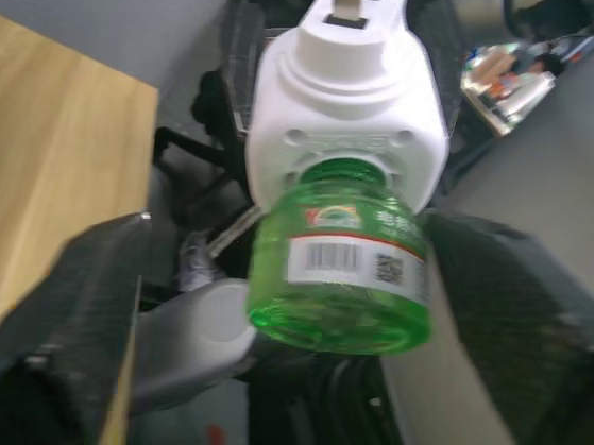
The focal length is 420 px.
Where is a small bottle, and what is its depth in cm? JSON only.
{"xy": [337, 274], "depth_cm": 8.2}
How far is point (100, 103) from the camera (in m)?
0.492
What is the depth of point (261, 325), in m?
0.098
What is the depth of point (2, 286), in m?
0.306
